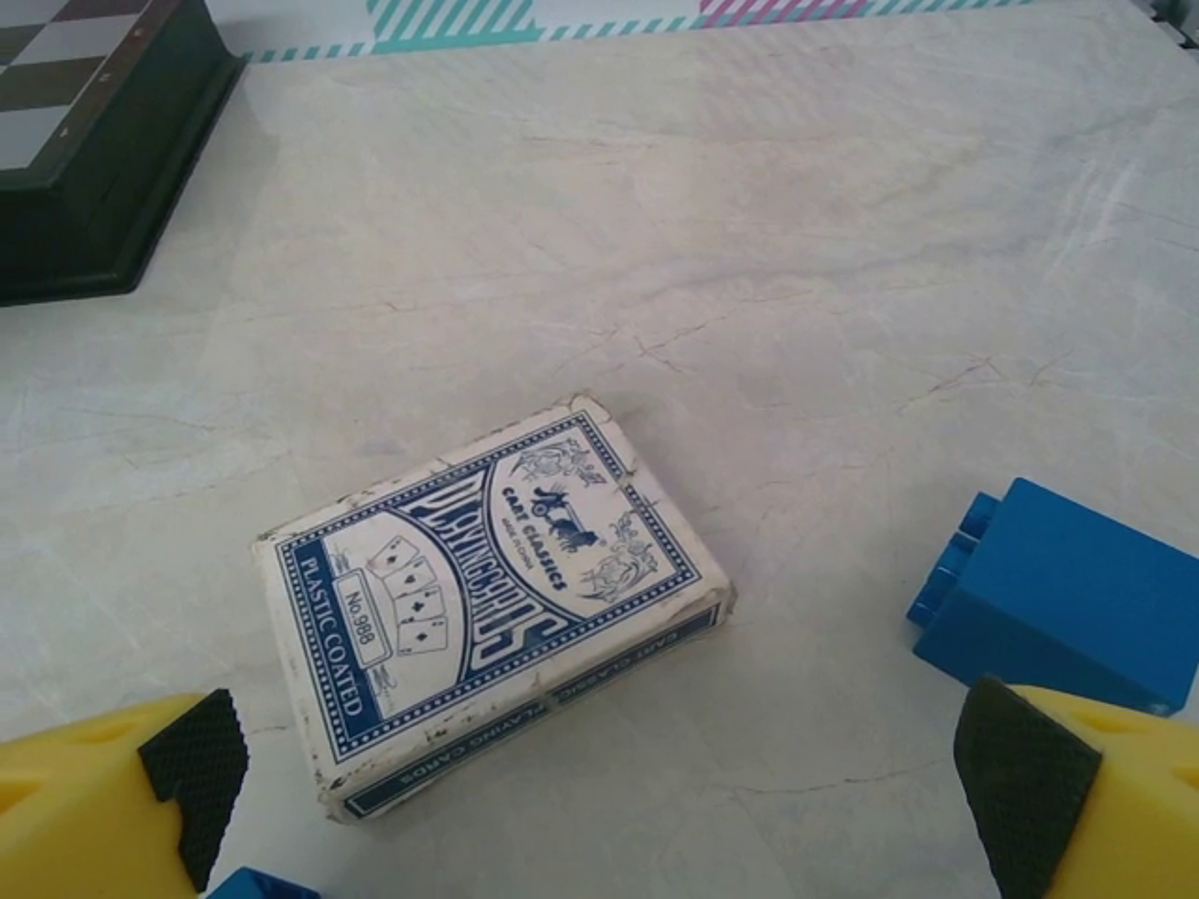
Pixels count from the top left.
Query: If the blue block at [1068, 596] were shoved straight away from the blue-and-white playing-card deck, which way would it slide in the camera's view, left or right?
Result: Right.
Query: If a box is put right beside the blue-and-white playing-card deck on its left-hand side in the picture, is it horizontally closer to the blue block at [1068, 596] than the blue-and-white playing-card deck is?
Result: No.
